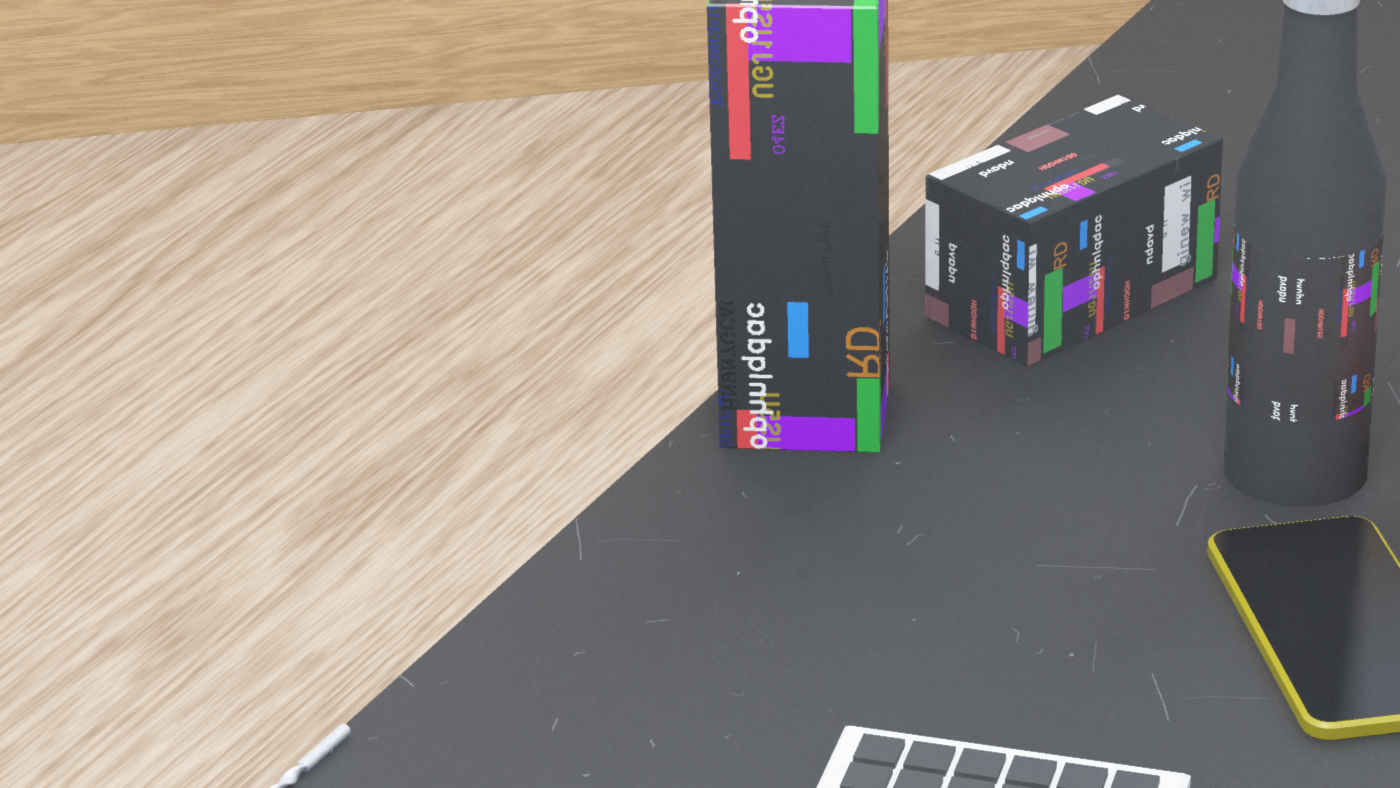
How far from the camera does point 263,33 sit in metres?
3.966

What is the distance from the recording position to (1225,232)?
5.925ft

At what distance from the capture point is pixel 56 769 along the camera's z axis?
2.978 metres

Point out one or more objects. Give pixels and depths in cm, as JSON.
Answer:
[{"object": "box", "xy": [1072, 228], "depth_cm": 168.2}]

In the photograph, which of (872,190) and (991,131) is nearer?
(872,190)

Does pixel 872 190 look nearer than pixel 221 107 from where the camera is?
Yes

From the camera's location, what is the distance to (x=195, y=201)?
3849 mm

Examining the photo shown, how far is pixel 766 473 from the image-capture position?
1.621m

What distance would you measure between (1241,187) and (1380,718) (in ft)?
0.762

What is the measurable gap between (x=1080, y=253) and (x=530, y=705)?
1.206ft

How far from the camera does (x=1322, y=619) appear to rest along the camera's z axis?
1.495 m

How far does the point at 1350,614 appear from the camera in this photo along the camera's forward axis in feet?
4.912

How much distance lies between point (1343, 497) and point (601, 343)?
6.586 ft

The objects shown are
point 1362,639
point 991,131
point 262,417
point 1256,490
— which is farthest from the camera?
point 991,131

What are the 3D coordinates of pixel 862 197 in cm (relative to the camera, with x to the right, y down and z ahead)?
(6.7, -8.1, 157.5)

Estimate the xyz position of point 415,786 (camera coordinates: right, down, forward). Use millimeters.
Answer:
(-106, 146, 1427)

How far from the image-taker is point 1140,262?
172.2cm

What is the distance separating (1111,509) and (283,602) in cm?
168.0
